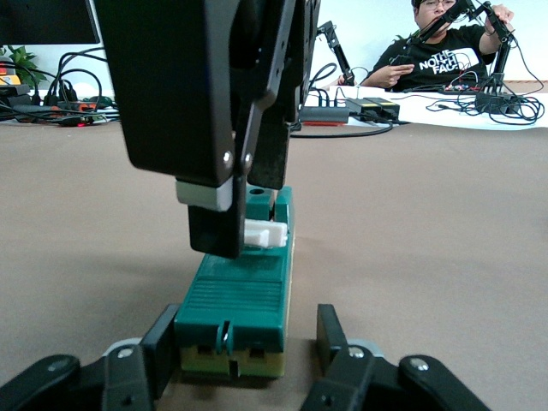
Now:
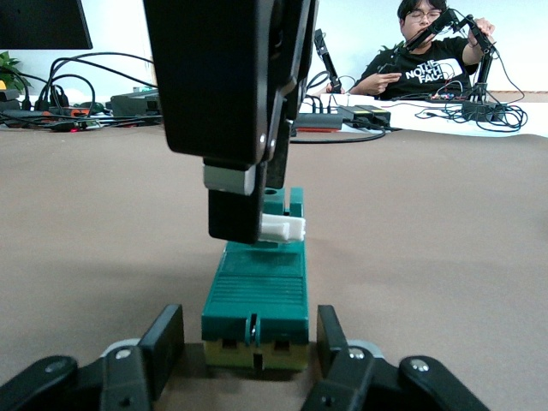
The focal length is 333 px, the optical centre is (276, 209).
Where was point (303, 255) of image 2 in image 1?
[285, 258]
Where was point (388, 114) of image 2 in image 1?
[397, 107]
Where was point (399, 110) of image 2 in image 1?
[410, 103]
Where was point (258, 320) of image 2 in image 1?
[230, 328]
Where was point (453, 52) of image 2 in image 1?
[469, 41]
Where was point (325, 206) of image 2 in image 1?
[322, 204]
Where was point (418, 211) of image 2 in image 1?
[418, 210]
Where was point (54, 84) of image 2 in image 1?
[62, 78]
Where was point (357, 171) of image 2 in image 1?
[359, 167]
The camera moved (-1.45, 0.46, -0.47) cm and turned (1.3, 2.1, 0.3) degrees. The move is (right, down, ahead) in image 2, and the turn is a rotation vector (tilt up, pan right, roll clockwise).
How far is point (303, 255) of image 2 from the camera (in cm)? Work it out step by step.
Match in image 1: (285, 258)
Lens distortion: small
Without the rotation = (285, 258) rotated by (-1.3, -2.1, -0.3) degrees = (273, 266)
Shift in x = 273 - 303 = -30 px
Pixels from centre = 273 - 276 = -3 px
Depth = (focal length * move right - pixels from centre * move ahead) / shift = (333 * (-1.45) - (-3) * (-0.47)) / (-30) = (-482.85 - 1.41) / (-30) = -484.26 / (-30) = 16.1 cm
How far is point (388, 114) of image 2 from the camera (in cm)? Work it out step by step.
Match in image 1: (397, 107)
Lens distortion: small
Without the rotation = (397, 107) rotated by (-1.3, -2.1, -0.3) degrees = (382, 116)
Shift in x = 382 - 388 = -6 px, too small to triangulate
Depth ~ 72.6 cm
